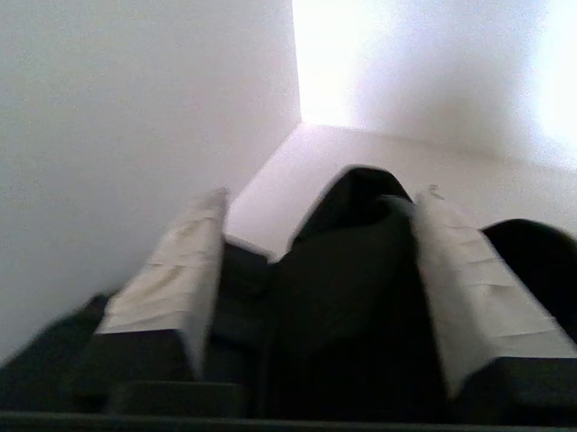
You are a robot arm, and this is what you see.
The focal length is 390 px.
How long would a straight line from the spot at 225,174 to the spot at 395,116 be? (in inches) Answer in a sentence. The vector from the spot at 225,174 to the spot at 395,116 has a length of 8.3 inches.
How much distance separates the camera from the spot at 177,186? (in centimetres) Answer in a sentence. The range from the camera to the spot at 177,186 is 27.6 centimetres.
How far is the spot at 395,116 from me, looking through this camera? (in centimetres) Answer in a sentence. The spot at 395,116 lies at roughly 42.9 centimetres from the camera.
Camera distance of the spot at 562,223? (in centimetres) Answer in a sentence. The spot at 562,223 has a depth from the camera of 33.2 centimetres.
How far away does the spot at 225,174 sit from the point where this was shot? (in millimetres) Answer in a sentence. From the lens, the spot at 225,174 is about 330 millimetres away.
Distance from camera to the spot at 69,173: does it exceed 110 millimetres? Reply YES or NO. YES
